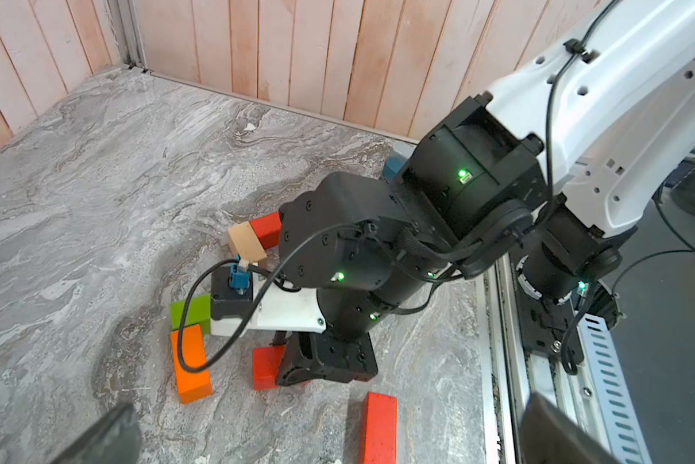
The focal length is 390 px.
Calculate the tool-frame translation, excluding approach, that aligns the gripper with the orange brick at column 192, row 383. left by 5.0 inches; down by 8.6 inches
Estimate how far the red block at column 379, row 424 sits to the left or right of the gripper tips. right by 1.8 inches
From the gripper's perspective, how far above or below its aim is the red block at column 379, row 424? down by 9.9 inches
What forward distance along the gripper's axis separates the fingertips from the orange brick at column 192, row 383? approx. 7.2 inches
